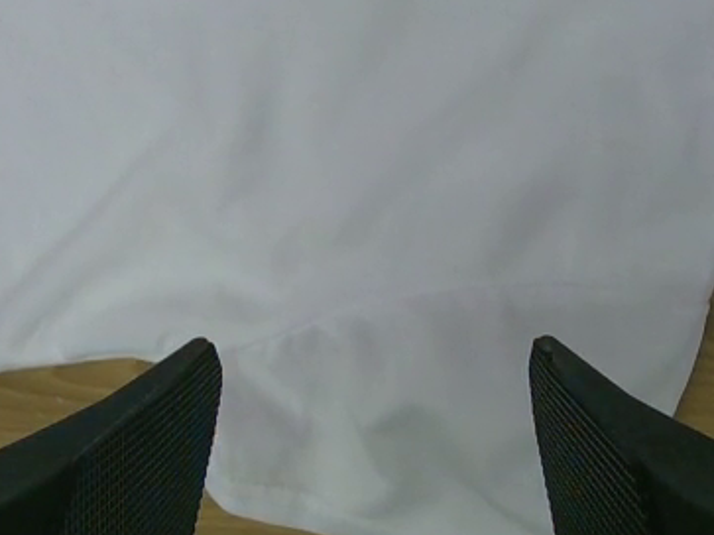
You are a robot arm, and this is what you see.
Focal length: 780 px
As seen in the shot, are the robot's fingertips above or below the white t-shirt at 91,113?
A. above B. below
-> B.
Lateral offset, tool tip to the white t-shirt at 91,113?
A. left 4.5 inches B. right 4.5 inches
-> A.
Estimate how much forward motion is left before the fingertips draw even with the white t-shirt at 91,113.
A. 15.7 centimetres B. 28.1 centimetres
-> A.
